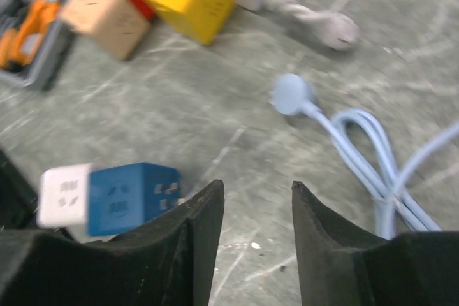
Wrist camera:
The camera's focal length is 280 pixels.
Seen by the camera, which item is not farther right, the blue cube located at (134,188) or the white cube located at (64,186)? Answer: the white cube
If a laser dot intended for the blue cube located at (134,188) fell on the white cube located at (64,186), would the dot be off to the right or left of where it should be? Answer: left
